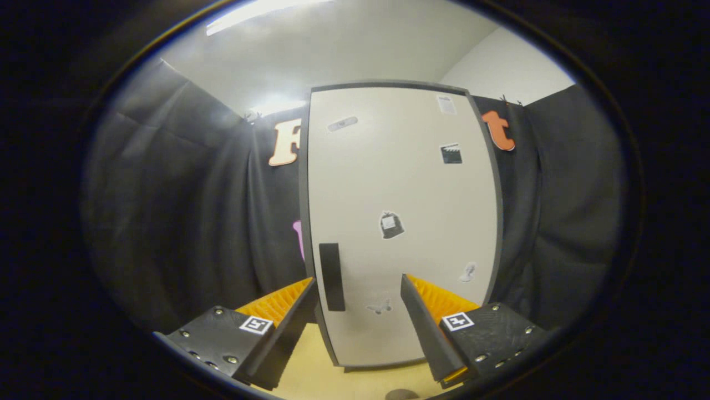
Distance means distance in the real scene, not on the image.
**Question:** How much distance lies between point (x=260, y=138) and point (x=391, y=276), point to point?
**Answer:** 1.138 m.

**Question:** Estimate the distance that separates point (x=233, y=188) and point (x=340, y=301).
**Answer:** 0.897 m.

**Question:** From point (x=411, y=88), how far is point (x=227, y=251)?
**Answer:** 1.046 m.

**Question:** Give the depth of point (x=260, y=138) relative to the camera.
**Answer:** 0.947 m.

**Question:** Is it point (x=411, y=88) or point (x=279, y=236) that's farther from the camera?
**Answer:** Point (x=279, y=236).

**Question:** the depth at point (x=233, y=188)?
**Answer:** 0.816 m.

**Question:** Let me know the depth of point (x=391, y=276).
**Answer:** 0.291 m.

